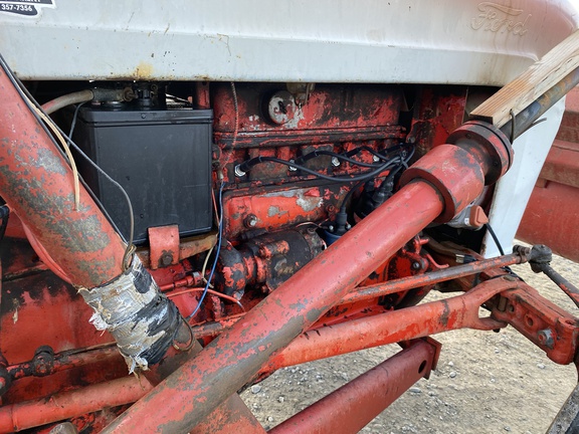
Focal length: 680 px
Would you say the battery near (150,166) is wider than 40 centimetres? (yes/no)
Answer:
No.
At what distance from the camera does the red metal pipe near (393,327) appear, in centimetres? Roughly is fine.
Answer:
124 centimetres.
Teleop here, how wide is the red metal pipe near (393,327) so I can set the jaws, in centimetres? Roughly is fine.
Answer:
5 centimetres.
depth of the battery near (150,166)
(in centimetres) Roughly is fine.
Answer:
110 centimetres.
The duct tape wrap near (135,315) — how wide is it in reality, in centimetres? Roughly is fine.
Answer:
9 centimetres.
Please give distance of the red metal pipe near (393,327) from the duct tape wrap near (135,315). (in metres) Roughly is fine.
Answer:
0.55 metres.
